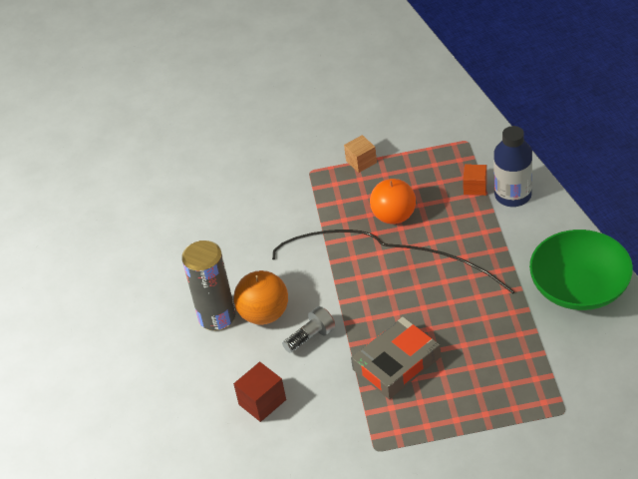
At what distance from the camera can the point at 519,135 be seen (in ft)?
6.179

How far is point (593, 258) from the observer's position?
1.864 metres

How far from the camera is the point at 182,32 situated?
231.4 cm

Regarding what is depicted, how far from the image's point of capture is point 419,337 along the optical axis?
1778 millimetres

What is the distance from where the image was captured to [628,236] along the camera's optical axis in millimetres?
2893

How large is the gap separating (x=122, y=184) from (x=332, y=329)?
45.8cm

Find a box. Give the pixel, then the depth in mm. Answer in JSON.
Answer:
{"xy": [396, 357], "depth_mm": 1759}

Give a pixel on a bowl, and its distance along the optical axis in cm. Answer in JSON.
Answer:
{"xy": [580, 269], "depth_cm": 186.0}

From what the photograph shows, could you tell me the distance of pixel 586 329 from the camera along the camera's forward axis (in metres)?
1.794

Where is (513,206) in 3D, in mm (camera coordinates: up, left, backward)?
(48, -282, -1956)

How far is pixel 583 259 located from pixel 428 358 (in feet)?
0.910

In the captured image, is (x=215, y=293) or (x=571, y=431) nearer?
(x=571, y=431)

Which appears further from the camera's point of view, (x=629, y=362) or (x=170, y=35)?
(x=170, y=35)

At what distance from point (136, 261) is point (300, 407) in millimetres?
368

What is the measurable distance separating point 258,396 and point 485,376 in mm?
298

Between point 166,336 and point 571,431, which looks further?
point 166,336

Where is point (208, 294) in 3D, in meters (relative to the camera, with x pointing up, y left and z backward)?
(-0.074, 0.147, -1.799)

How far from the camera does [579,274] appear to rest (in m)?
1.854

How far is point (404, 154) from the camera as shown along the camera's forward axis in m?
2.055
